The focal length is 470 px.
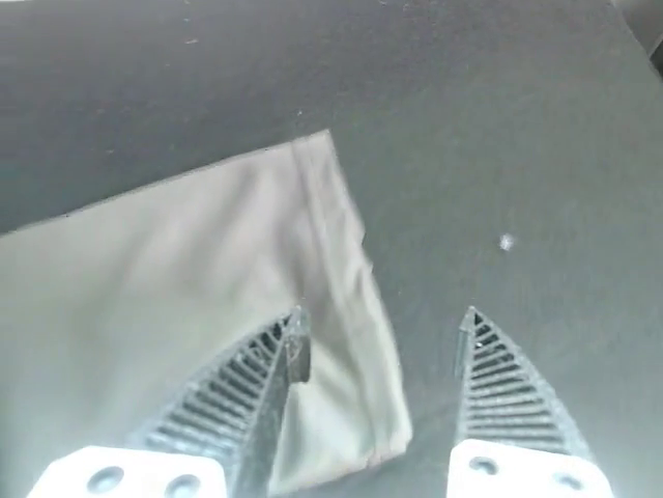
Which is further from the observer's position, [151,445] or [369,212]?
[369,212]

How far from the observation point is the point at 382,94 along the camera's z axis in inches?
11.81

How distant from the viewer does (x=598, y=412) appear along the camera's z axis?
0.848 ft

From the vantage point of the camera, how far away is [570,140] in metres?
0.310

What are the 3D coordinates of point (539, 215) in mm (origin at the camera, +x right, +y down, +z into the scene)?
(123, -21, 291)

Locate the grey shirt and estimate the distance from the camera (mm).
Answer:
(156, 281), 244 mm

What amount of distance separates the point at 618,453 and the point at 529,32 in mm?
277

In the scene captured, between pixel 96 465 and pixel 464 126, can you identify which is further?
pixel 464 126

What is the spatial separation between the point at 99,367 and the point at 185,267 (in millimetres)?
63

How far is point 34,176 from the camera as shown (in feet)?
0.820

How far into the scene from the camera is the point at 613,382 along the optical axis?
26.5 cm

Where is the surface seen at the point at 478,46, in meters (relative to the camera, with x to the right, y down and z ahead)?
(0.094, -0.140, 0.324)

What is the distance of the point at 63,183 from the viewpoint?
25.2 cm

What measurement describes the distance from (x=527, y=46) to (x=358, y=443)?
28.5 cm

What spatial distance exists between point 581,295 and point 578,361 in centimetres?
3.9

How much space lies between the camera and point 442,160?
292 mm

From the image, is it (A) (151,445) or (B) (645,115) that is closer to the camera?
(A) (151,445)

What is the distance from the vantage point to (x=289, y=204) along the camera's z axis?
0.267 metres
